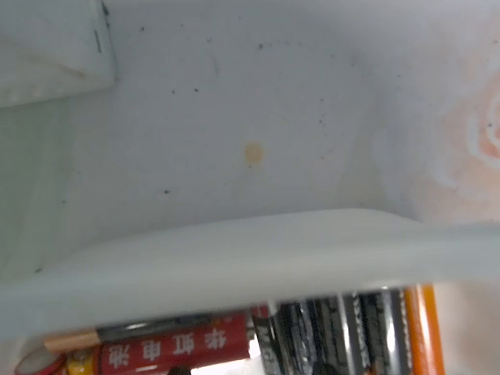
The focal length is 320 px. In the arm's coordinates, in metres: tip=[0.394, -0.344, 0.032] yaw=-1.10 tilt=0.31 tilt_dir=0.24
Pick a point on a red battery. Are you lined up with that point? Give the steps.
Red battery: pixel (170, 352)
Going straight down, the gripper lands at: (251, 356)
Error right in the image: about -0.025 m
Error up in the image: about 0.002 m
Image right, in the arm's axes = (cos(yaw), sin(yaw)) = (cos(-1.10), sin(-1.10)) = (0.454, -0.891)
Image up, in the arm's axes = (-sin(yaw), cos(yaw)) = (0.891, 0.454)
Move = error right * image right + error up * image up = -0.025 * (0.454, -0.891) + 0.002 * (0.891, 0.454) = (-0.010, 0.023) m
Target = tip + move = (0.394, -0.344) + (-0.010, 0.023) = (0.384, -0.321) m
Length of the move = sqrt((-0.010)^2 + 0.023^2) = 0.025 m
Lined up (within 0.02 m)? 0.025 >= 0.02, so no
